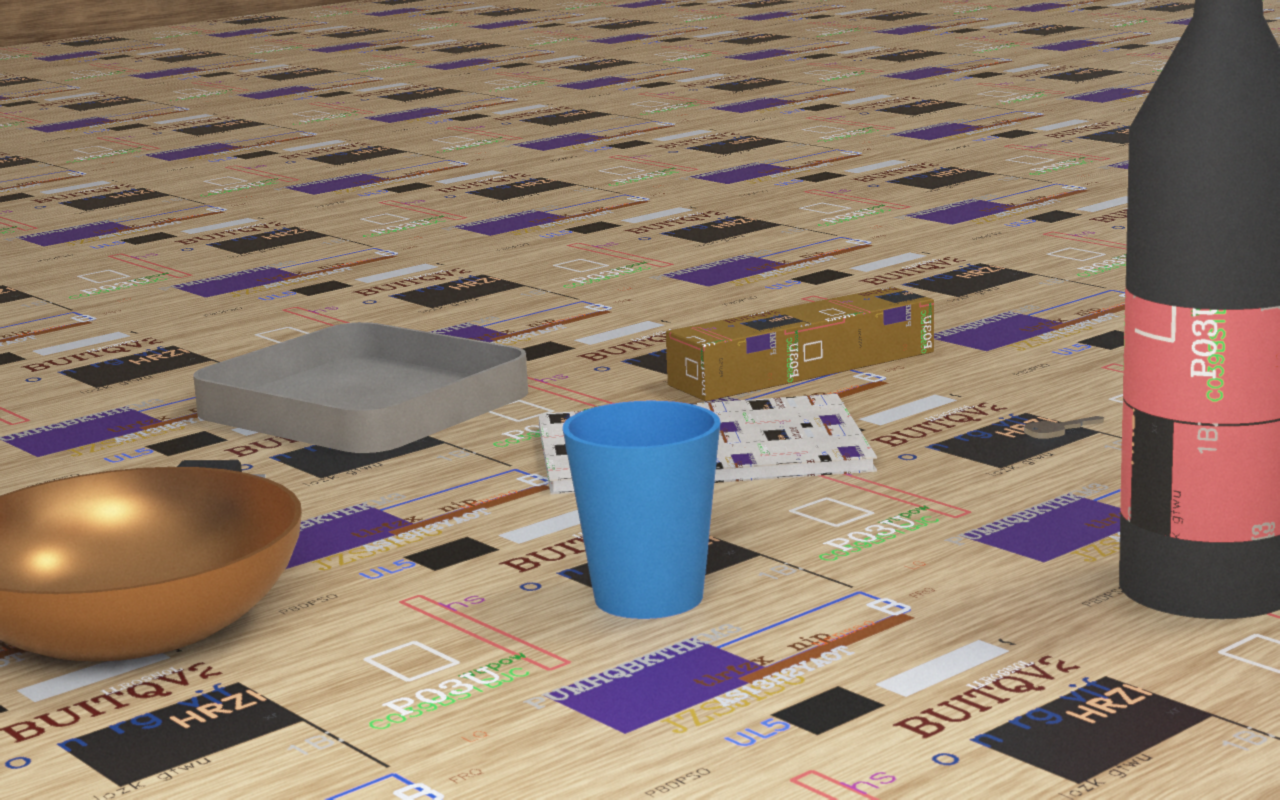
Input: Out of the cup at (644,502) and the box at (799,342), which one is the farther away? Format: JSON
Output: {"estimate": "box"}
Input: closer to camera: the tray at (361,382) or the bowl at (138,549)? Format: JSON
Output: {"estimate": "bowl"}
Input: So how far away from us is the spot at pixel (1108,417) in this picture (millimetres)? Format: JSON
Output: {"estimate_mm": 1391}
